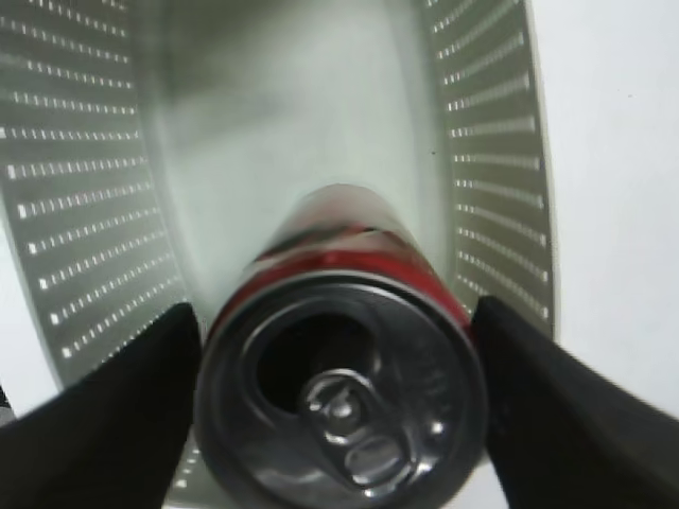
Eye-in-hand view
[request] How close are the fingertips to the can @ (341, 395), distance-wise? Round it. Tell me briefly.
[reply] roughly 3 cm
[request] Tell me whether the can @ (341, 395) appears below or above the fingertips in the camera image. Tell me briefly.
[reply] In the camera image, the can @ (341, 395) is below the fingertips.
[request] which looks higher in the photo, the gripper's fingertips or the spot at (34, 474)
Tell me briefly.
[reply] The gripper's fingertips are higher in the photo.
